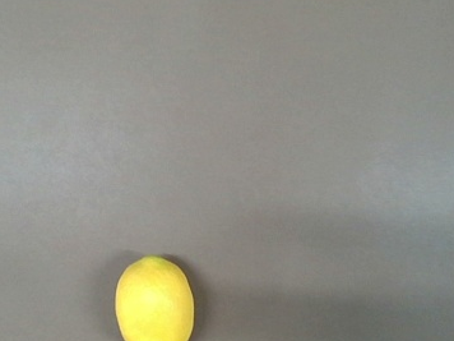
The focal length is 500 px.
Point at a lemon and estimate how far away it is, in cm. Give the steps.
Pixel: (153, 294)
Endpoints: (115, 309), (193, 309)
Size in the image = 193 − 115 = 78 px
Real size ≈ 6.0 cm
Distance = focal length × real size ÷ size in the image = 500 × 6.0 ÷ 78 = 38.5 cm
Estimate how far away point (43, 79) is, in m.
0.43
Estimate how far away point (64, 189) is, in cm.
42.8
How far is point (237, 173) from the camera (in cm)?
42.1
